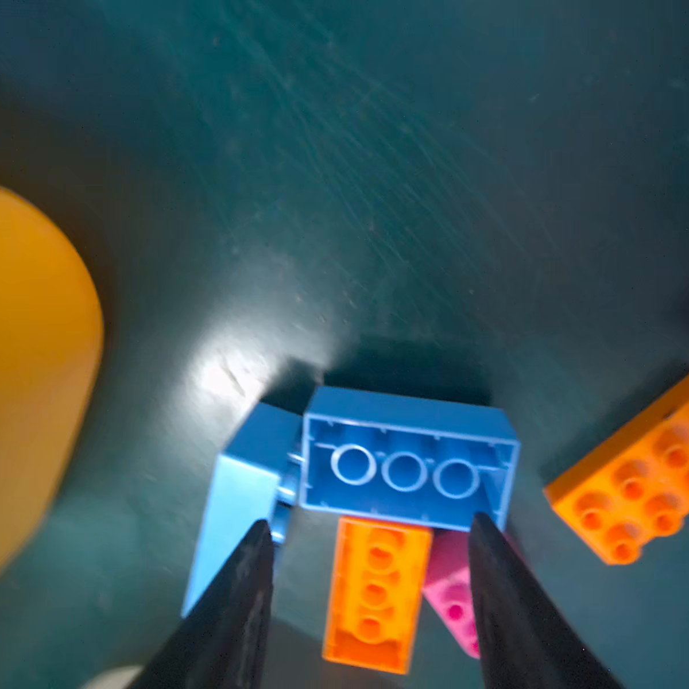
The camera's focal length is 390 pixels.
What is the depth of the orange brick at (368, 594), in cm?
14.7
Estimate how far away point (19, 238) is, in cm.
10.8
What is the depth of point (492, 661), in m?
0.080
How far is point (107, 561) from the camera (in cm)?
16.4
